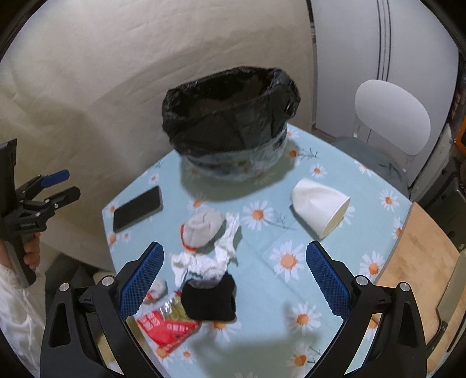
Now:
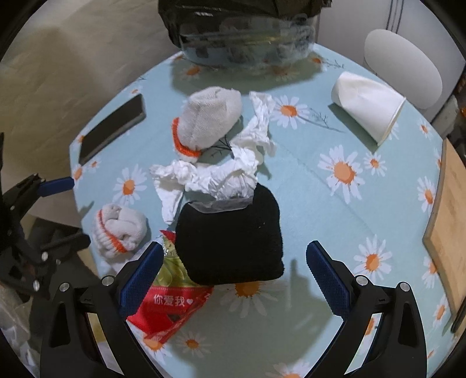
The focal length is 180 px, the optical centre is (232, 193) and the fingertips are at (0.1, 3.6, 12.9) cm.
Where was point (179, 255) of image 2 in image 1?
[182, 305]
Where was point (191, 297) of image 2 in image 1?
[188, 326]
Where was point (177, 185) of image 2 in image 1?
[183, 267]
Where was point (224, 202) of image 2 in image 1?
[205, 283]
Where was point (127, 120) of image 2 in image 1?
[150, 210]
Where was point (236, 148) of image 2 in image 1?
[217, 247]
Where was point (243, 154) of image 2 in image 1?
[221, 252]
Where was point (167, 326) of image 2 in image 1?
[172, 341]
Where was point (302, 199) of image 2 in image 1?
[255, 279]
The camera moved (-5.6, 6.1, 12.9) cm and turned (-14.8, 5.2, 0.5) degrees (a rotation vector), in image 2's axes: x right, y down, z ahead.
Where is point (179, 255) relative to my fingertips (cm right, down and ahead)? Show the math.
Match in image 1: (182, 305)
Lens distortion: too large to triangulate
Depth by eye ~ 12.2 cm
Right of the camera ~ -3.9 cm
Down from the camera ~ 4.6 cm
Offset = (right, down, depth) - fingertips = (-3.9, 4.6, 12.2) - (0.1, 3.6, 12.9) = (-4.0, 1.0, -0.7) cm
Would closing now pinch that exact spot? maybe
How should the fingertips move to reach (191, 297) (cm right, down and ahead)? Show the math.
Match in image 1: (188, 326)
Lens distortion: too large to triangulate
Depth by eye ~ 14.5 cm
Right of the camera ~ -3.8 cm
Down from the camera ~ 9.7 cm
Offset = (right, down, depth) - fingertips = (-3.8, 9.7, 14.5) - (0.1, 3.6, 12.9) = (-3.9, 6.1, 1.6) cm
Would closing now pinch that exact spot? no
